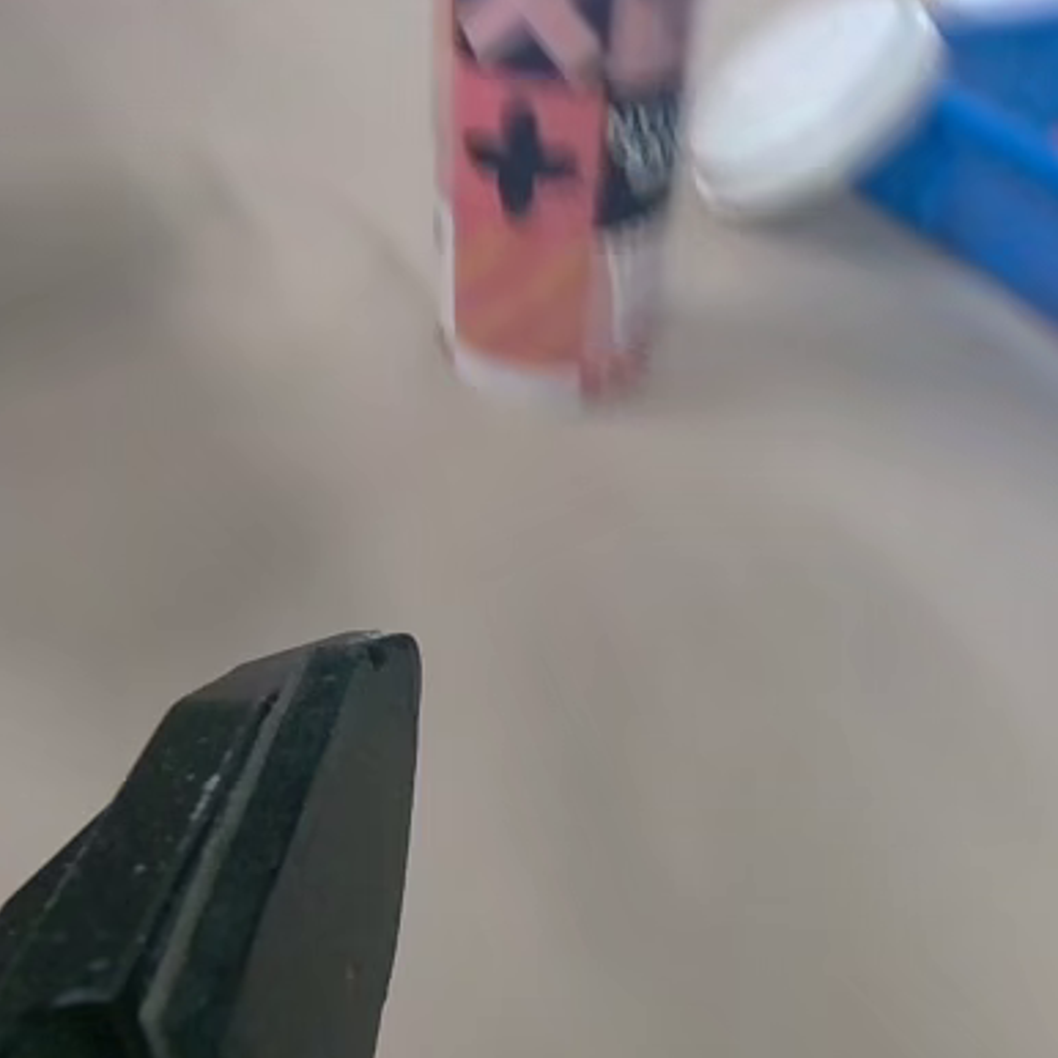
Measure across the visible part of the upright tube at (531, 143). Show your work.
Actual size ≈ 6.3 cm
Opposite edges: (441, 138), (677, 153)
Apparent size = √((677 − 441)² + (153 − 138)²) = 236 px
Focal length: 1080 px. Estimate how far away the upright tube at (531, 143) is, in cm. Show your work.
Depth = focal length × actual size / apparent size = 1080 × 6.3 / 236 = 28.8 cm
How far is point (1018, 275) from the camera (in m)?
0.38
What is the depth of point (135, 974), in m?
0.06
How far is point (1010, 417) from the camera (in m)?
0.34
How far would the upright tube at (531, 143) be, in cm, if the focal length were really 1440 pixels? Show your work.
Depth = focal length × actual size / apparent size = 1440 × 6.3 / 236 = 38.4 cm
